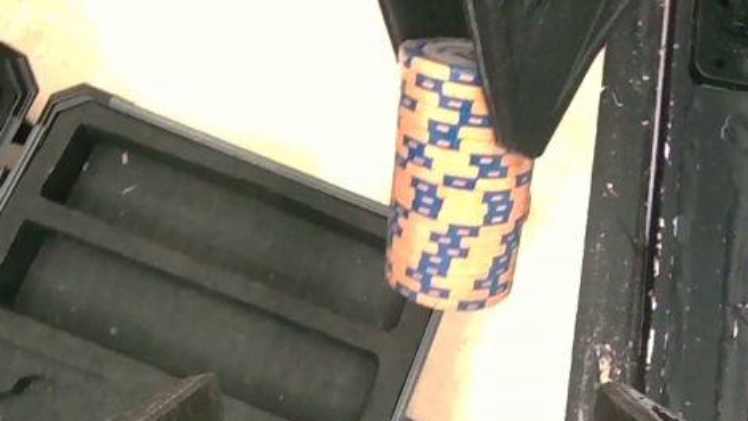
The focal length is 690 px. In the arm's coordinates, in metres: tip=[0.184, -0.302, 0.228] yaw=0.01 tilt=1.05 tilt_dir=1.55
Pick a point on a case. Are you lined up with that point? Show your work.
Case: pixel (16, 270)
Where the gripper would land if lowered vertically: (402, 414)
Gap right in the image ≈ -0.179 m
Gap up in the image ≈ 0.063 m
Image right, in the arm's axes = (cos(yaw), sin(yaw)) = (cos(0.01), sin(0.01)) = (1.000, 0.010)
Image up, in the arm's axes = (-sin(yaw), cos(yaw)) = (-0.010, 1.000)
Move = gap right · image right + gap up · image up = -0.179 · (1.000, 0.010) + 0.063 · (-0.010, 1.000) = (-0.180, 0.061) m
New position = tip + move = (0.184, -0.302) + (-0.180, 0.061) = (0.004, -0.241) m
Distance to move = √((-0.180)² + 0.061²) = 0.190 m
Lined up (within 0.02 m)? 0.190 ≥ 0.02, so no
